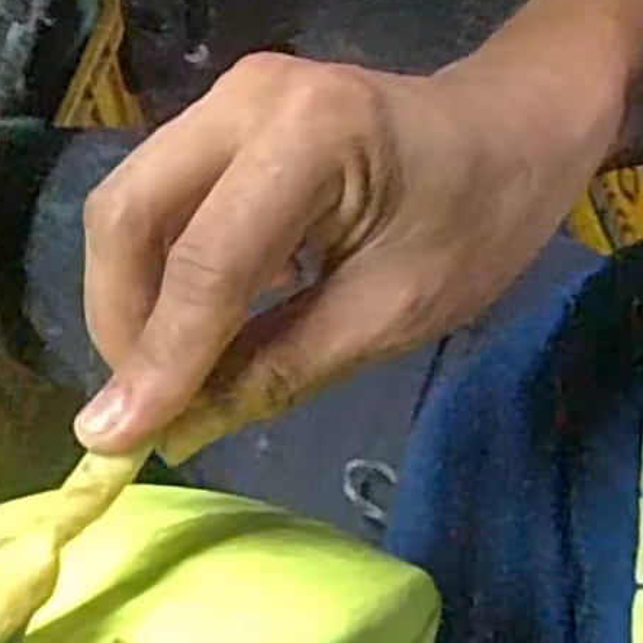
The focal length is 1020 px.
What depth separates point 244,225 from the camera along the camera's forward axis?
0.718 ft

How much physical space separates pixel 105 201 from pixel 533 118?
0.113m

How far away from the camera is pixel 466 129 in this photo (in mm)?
243

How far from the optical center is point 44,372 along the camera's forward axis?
2.130ft

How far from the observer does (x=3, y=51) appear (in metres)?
0.572

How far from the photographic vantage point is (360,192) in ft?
0.756

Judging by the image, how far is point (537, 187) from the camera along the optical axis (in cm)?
26.5

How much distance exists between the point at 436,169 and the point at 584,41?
0.105m

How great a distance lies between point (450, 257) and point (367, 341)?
0.092 feet

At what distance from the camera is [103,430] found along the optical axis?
0.223m

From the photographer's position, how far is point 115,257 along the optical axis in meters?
0.235

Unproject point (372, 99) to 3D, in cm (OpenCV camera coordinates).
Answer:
(1.1, -5.0, 22.6)

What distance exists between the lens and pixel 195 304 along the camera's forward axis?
220 millimetres

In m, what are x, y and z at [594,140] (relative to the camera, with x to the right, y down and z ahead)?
(0.073, -0.050, 0.282)

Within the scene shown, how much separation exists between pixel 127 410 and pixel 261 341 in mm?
35

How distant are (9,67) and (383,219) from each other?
416 millimetres

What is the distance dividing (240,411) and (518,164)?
0.298 ft

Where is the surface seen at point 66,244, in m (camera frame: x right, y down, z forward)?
(-0.168, -0.050, 0.663)
